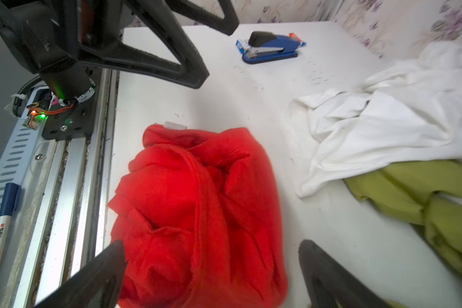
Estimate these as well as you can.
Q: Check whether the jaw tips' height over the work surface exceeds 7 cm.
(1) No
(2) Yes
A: (2)
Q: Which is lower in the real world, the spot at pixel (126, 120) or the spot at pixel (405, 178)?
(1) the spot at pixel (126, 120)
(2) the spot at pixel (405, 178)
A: (1)
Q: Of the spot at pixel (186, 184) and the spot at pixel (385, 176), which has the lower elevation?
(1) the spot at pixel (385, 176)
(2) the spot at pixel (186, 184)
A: (1)
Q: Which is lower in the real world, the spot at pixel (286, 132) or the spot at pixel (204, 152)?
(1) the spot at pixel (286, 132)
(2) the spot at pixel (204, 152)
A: (1)
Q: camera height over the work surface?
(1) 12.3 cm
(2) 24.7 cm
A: (2)
